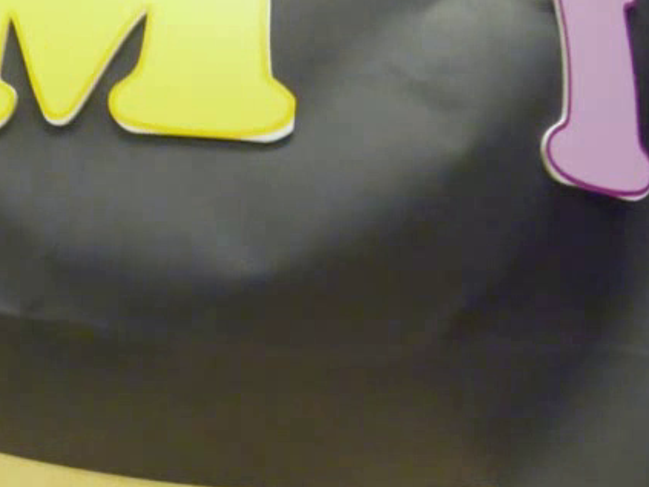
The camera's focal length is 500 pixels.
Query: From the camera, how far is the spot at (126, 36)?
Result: About 36.8 centimeters.
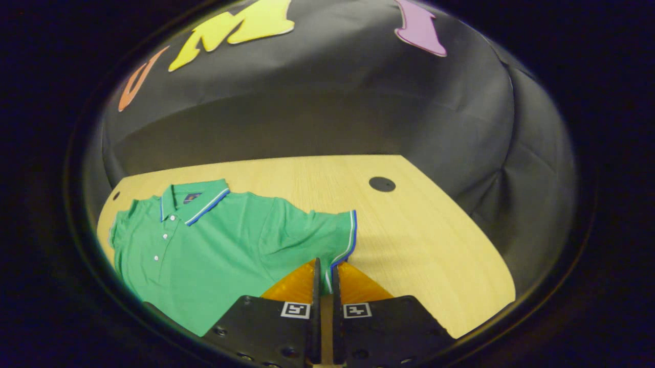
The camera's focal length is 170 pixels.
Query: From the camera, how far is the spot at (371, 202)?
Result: About 26.5 centimeters.
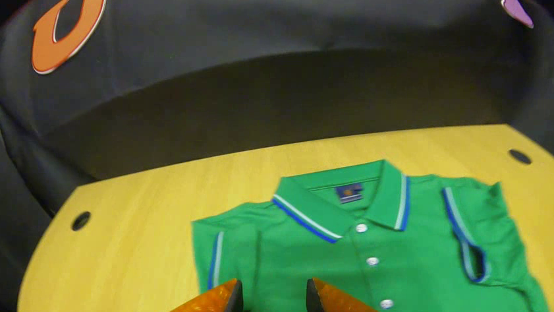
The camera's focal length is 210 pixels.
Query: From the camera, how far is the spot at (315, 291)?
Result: About 10.0 centimeters.
